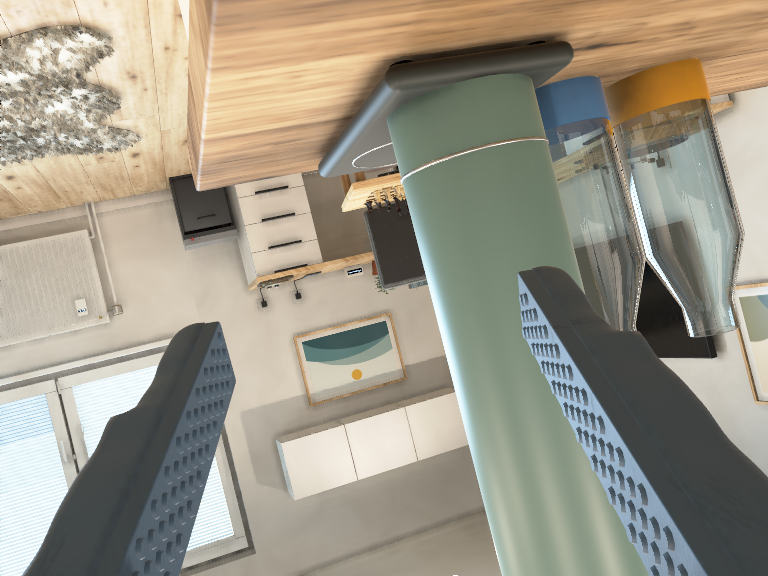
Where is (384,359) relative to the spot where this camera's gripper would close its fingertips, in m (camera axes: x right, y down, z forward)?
(0.006, 0.478, 4.639)

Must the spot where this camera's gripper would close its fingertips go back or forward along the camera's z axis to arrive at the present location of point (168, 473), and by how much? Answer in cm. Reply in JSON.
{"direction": "back", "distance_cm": 5.4}

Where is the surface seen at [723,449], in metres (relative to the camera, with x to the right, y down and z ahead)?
(0.046, 0.022, 0.095)

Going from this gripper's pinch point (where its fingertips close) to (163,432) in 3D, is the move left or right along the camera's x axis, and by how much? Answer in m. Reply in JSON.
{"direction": "left", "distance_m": 0.036}

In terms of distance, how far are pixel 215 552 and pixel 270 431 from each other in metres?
0.833

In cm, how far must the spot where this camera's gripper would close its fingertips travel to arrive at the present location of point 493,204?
25.6

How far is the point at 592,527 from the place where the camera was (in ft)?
1.332

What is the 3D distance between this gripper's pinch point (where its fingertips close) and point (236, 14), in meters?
0.191

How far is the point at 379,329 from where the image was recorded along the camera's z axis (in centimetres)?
481.6

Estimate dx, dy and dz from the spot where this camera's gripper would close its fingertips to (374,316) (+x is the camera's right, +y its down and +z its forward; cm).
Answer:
(-6.2, 18.5, 463.4)

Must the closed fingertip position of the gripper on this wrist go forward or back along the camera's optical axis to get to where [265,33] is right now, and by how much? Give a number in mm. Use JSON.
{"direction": "forward", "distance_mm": 157}

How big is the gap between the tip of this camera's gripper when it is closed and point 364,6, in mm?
207

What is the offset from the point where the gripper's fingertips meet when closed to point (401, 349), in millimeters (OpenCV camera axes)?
(123, 414, 4691)

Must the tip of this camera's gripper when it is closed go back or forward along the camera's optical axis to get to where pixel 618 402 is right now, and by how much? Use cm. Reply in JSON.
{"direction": "back", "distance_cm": 5.9}

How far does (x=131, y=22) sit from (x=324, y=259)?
105.30 inches

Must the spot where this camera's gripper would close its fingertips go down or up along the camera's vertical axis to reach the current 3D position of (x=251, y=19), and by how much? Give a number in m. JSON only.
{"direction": "up", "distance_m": 0.126}

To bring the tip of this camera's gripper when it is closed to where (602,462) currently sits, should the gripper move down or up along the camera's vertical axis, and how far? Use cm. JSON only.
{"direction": "down", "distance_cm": 1.9}

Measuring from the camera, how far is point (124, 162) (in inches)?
145.23

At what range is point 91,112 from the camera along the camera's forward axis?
280.4cm

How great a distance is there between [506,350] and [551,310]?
27.2cm
